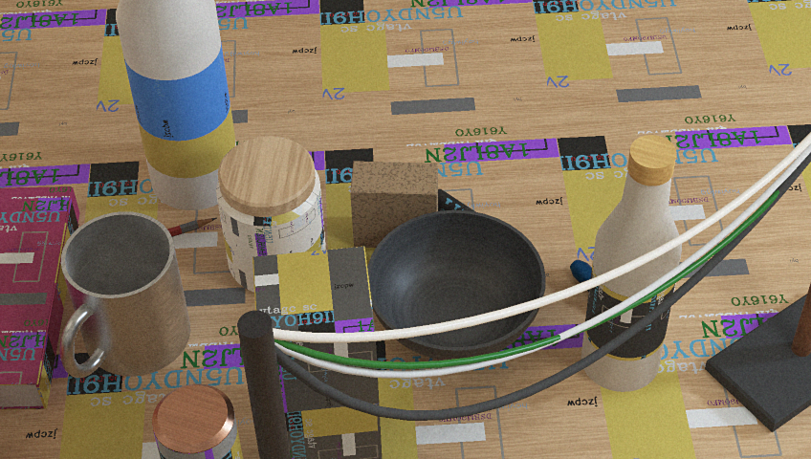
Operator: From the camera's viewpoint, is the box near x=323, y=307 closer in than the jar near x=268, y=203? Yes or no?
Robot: yes
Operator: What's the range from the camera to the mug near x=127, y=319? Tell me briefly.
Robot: Looks like 42.9 inches.
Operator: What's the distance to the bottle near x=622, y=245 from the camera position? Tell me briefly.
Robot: Roughly 40.0 inches from the viewpoint.
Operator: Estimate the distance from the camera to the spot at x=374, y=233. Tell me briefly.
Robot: That's 47.6 inches.
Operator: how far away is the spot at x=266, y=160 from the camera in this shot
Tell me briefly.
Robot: Roughly 44.8 inches from the viewpoint.
